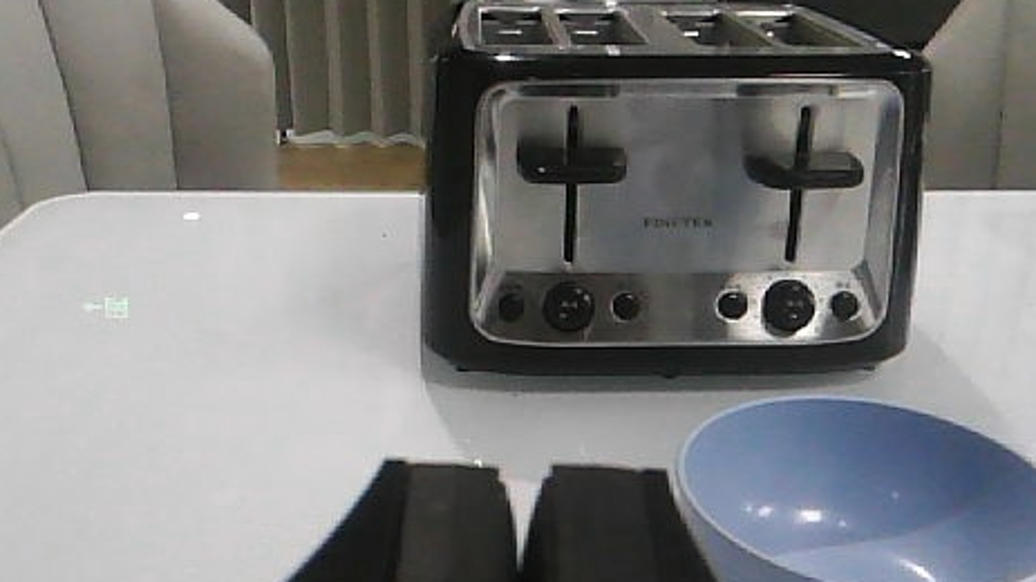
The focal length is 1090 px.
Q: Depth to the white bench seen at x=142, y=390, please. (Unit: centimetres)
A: Maybe 57.4 cm.
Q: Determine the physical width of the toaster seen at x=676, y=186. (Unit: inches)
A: Looks like 9.8 in.
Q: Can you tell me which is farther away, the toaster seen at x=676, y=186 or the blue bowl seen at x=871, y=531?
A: Looks like the toaster.
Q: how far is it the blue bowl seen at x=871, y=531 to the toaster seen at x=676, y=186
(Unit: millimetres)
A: That's roughly 196 mm.
